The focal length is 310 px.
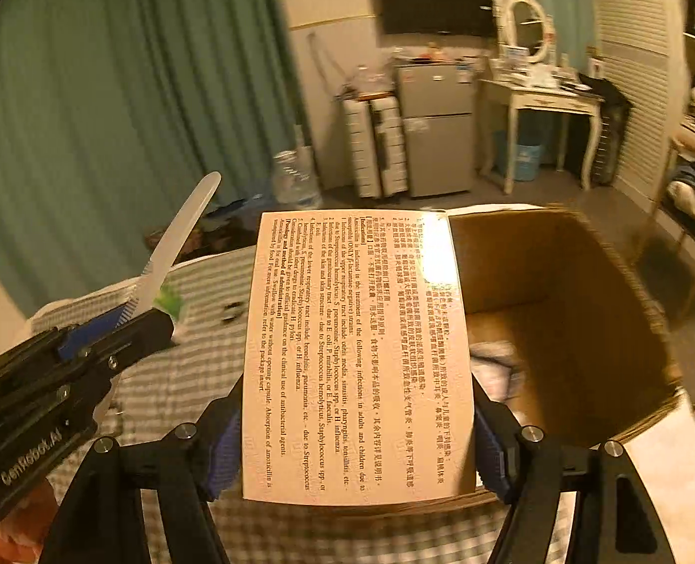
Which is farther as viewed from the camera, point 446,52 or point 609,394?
point 446,52

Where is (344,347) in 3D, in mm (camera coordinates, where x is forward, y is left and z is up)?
(89, 1, -19)

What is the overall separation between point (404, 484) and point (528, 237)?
27.9 cm

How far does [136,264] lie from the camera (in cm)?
130.5

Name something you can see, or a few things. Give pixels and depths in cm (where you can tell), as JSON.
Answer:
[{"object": "open cardboard box", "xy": [574, 304], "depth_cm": 27.0}, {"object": "comb", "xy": [174, 249]}, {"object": "flat medicine box", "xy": [359, 353], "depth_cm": 8.8}]

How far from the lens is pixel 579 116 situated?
1.405 meters

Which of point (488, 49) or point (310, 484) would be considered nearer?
point (310, 484)

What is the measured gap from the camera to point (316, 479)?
72 millimetres

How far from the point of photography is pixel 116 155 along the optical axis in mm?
1145

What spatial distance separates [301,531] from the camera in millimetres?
217

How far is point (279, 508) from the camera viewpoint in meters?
0.236

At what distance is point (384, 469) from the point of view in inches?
2.89

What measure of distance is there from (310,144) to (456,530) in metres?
2.018

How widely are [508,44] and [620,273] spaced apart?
1.935 meters

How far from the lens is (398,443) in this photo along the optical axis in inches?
3.01

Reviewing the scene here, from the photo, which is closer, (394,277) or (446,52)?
(394,277)

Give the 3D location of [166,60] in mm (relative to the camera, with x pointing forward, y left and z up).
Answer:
(1338, 1180, 1431)

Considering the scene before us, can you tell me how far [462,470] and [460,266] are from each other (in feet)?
0.826
